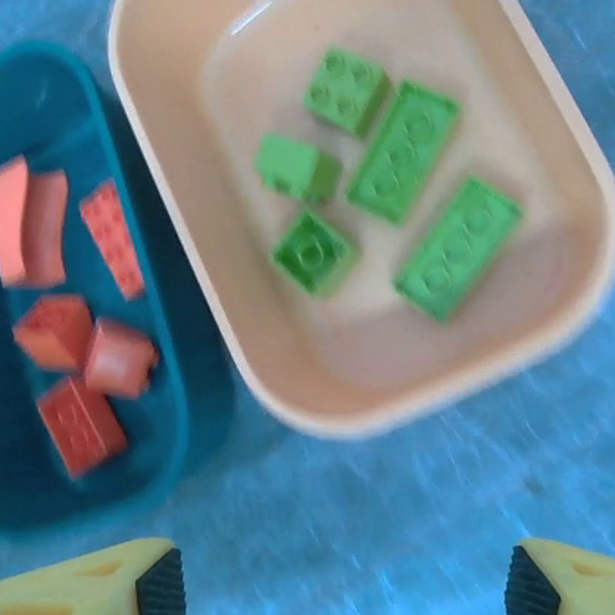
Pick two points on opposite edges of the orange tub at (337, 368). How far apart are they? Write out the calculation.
Real size ≈ 16.1 cm
Edges: (185, 244), (564, 82)
Apparent size = √((564 − 185)² + (244 − 82)²) = 412 px
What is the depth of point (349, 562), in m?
0.303
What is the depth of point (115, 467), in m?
0.347
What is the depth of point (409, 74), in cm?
28.3
